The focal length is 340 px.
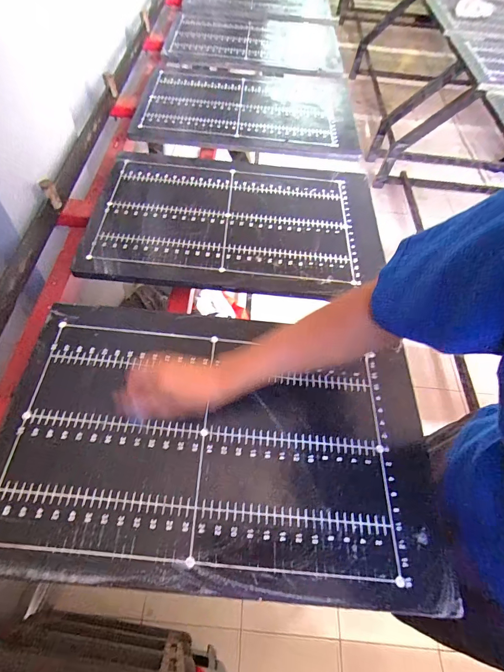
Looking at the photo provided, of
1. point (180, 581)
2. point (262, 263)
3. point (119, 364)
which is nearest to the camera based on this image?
point (180, 581)

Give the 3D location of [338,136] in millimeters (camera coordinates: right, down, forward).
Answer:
(228, -539, 1014)

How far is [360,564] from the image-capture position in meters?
0.407

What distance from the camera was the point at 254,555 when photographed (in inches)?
15.52

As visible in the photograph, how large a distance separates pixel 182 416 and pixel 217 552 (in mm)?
176

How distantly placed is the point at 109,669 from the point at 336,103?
59.13 inches

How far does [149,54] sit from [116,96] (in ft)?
1.355

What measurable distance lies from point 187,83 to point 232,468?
1178 mm

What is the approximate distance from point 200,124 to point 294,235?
19.10 inches

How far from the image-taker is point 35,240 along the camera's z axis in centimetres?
69.0

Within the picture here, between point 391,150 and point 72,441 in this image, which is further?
point 391,150

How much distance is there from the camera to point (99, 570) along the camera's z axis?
35.8cm

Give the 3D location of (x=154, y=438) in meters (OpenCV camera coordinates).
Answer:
(-0.137, 0.145, 0.455)

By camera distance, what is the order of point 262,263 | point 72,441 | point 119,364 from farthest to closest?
point 262,263
point 119,364
point 72,441

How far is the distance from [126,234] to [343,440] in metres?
0.555

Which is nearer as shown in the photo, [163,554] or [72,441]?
[163,554]

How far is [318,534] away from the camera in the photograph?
1.371ft

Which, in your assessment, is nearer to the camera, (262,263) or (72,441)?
(72,441)

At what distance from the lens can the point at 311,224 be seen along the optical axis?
77.8cm

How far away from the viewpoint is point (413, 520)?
44.4 centimetres

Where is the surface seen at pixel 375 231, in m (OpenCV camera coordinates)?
(0.256, -0.216, 0.780)

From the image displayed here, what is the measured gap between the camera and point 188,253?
676 mm

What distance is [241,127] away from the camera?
99.8 cm
